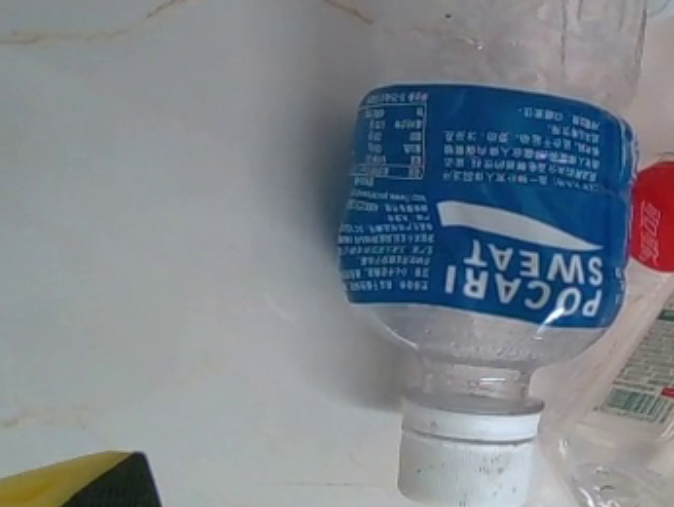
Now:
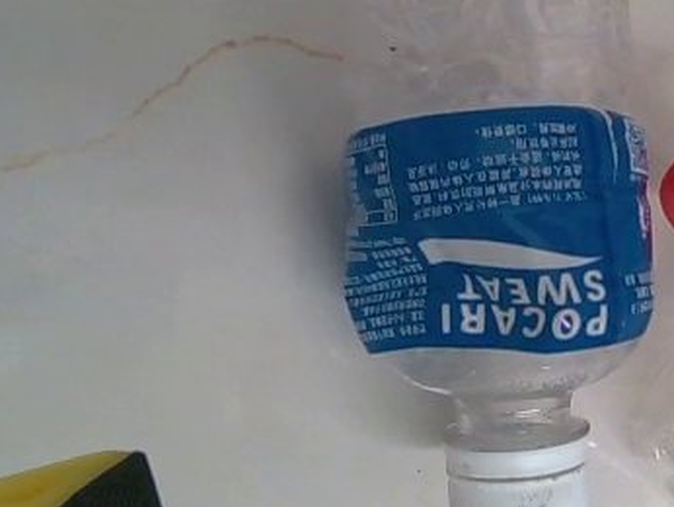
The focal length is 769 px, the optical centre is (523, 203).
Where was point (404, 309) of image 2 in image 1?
[407, 264]
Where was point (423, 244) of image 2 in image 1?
[443, 205]
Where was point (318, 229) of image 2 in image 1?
[303, 173]
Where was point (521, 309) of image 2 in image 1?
[526, 281]
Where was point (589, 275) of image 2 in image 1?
[592, 261]
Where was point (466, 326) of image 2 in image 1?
[468, 289]
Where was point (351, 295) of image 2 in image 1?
[348, 243]
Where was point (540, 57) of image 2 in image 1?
[574, 55]
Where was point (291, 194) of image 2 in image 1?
[284, 133]
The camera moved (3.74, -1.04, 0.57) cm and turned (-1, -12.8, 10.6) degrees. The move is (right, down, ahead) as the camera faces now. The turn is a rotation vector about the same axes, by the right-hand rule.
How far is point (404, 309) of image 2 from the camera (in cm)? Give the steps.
Same point in image 1: (407, 264)
Lens distortion: small
With the camera's turn undone = (407, 264) rotated by (1, 12.8, -10.6) degrees = (591, 254)
Shift in x = 591 - 404 = 187 px
Pixels from centre = 591 - 523 = 68 px
Depth = (focal length · move right - pixels from centre · move ahead) / shift = (769 · 3.74 - 68 · 0.57) / 187 = (2876.06 - 38.76) / 187 = 2837.3 / 187 = 15.2 cm
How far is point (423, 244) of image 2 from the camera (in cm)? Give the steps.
Same point in image 1: (443, 205)
Lens distortion: small
With the camera's turn undone = (443, 205) rotated by (1, 12.8, -10.6) degrees = (615, 190)
Shift in x = 615 - 423 = 192 px
Pixels from centre = 615 - 523 = 92 px
Depth = (focal length · move right - pixels from centre · move ahead) / shift = (769 · 3.74 - 92 · 0.57) / 192 = (2876.06 - 52.44) / 192 = 2823.62 / 192 = 14.7 cm
